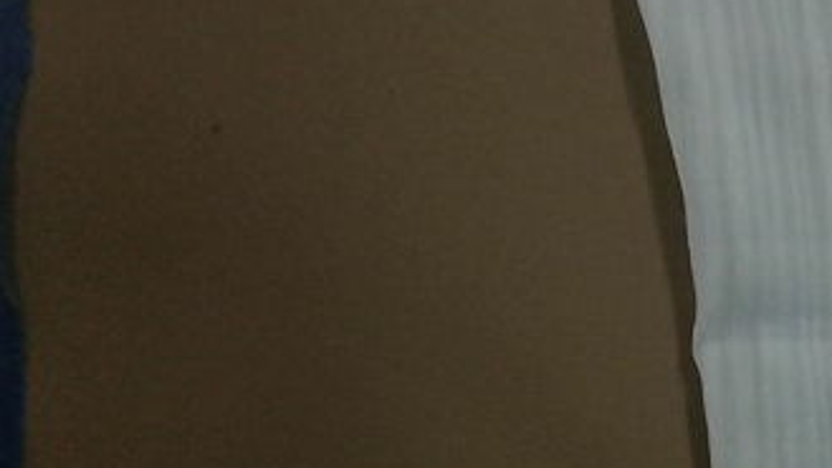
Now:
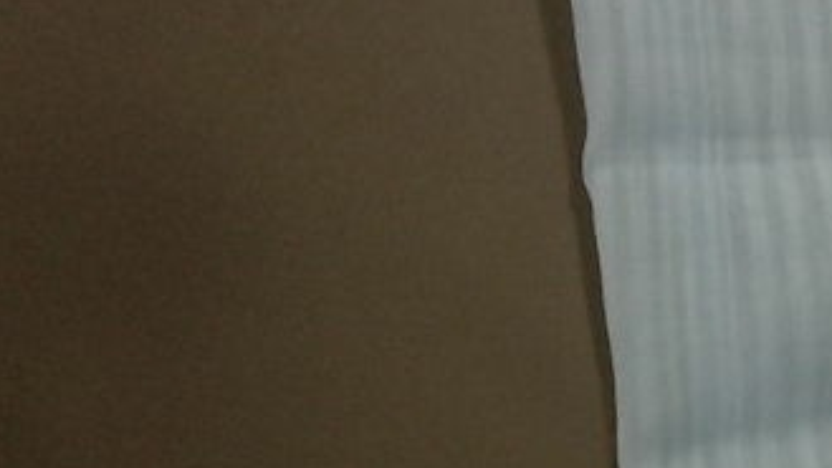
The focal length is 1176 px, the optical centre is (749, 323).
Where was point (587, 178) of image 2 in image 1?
[697, 354]
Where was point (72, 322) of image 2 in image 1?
out of view
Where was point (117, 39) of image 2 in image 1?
[276, 226]
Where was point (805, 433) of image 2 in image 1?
out of view
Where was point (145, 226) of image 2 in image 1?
[300, 399]
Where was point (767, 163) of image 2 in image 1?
out of view
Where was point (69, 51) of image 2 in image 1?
[232, 237]
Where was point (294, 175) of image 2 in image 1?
[434, 352]
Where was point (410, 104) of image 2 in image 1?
[538, 286]
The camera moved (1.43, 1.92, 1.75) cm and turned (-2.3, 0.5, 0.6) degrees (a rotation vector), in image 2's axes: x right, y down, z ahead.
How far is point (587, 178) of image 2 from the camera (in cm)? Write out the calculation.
In image 1: (697, 354)
Lens distortion: small
With the camera's turn undone = (697, 354) rotated by (2.3, -0.5, -0.6) degrees = (687, 307)
Disparity in y = 307 - 178 = 129 px
Pixels from centre = 307 - 323 = -16 px
Depth = (focal length * move down - pixels from centre * move ahead) / disparity = (1176 * 1.92 - (-16) * 1.75) / 129 = (2257.92 - (-28)) / 129 = 2285.92 / 129 = 17.7 cm
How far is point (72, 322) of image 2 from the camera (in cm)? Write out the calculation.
In image 1: out of view, so can't triangulate
Depth by eye: about 16.7 cm
